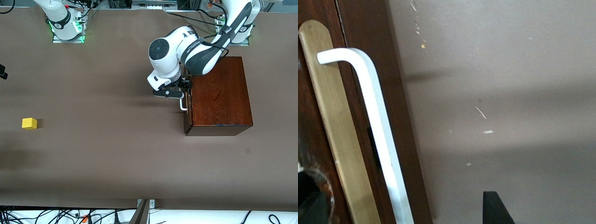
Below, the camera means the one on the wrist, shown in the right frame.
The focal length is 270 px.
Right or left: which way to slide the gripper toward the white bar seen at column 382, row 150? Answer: left
